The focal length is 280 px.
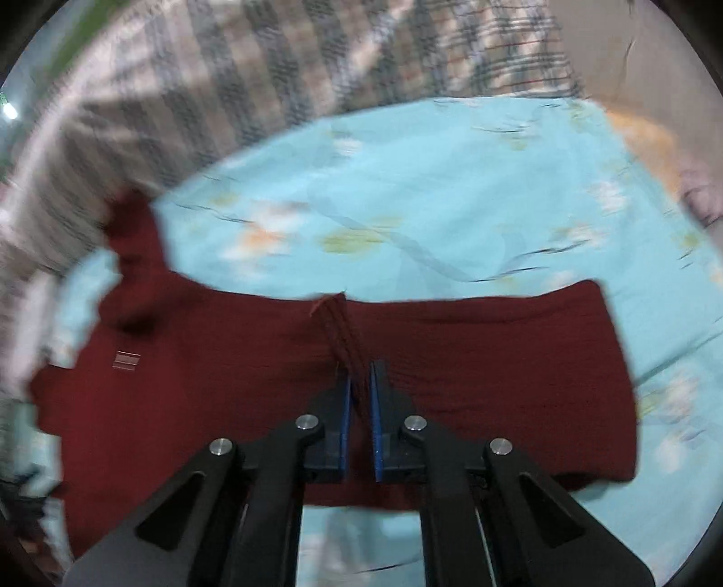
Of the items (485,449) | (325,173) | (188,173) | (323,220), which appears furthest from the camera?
(188,173)

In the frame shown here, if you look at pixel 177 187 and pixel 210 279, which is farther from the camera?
pixel 177 187

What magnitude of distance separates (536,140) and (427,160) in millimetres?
154

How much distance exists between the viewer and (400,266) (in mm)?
216

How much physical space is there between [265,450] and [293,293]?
0.571ft

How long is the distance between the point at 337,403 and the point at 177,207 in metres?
0.427

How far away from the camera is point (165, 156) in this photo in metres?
0.317

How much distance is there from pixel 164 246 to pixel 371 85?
1.261 ft

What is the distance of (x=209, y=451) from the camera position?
6.2cm

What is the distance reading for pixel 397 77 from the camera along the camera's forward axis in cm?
30.9

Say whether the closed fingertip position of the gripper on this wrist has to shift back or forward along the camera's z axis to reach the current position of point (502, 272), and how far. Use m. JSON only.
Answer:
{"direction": "forward", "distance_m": 0.063}

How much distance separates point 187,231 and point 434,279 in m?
0.341

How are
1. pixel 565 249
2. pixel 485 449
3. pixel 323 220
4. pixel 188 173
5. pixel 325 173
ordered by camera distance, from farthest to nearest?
pixel 188 173 > pixel 325 173 > pixel 323 220 > pixel 565 249 > pixel 485 449

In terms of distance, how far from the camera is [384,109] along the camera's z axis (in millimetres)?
333

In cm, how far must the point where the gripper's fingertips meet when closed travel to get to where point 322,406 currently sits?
4.5

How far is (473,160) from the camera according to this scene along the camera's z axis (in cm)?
25.5

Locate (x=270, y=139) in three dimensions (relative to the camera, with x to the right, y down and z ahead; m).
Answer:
(-0.128, -0.235, 0.344)

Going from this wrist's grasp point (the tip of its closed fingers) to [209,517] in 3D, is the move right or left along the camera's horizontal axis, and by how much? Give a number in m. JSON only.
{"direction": "left", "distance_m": 0.034}

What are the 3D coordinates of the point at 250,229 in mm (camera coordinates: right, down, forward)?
(-123, -81, 295)

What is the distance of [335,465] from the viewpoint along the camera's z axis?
0.064 meters

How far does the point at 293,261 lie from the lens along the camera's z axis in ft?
0.818

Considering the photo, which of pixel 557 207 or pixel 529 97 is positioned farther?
pixel 529 97

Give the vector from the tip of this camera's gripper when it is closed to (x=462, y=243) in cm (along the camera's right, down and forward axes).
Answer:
(8.4, -8.3, 8.5)

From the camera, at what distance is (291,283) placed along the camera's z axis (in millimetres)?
236

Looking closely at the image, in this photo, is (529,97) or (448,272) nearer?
(448,272)

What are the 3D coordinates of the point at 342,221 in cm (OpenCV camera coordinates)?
(-1.5, -7.4, 25.8)

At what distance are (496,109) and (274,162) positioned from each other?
323 millimetres
